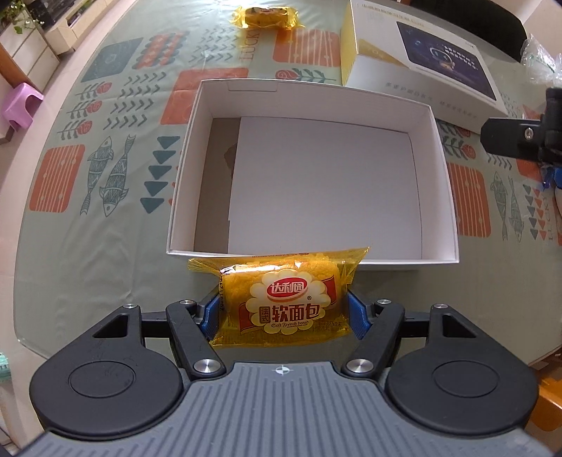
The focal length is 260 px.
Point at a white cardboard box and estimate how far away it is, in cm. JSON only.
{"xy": [393, 53], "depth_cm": 24.6}
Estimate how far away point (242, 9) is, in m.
0.307
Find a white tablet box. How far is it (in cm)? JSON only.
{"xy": [326, 167], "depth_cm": 26.9}
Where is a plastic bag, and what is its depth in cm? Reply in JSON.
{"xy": [276, 300], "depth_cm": 11.6}
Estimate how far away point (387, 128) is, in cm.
28.4
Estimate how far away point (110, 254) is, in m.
0.241
